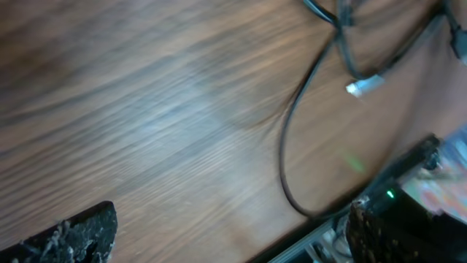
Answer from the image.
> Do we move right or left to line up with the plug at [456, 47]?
Right
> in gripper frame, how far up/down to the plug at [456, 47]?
Up 42 mm
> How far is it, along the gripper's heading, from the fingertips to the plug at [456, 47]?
Approx. 206 mm
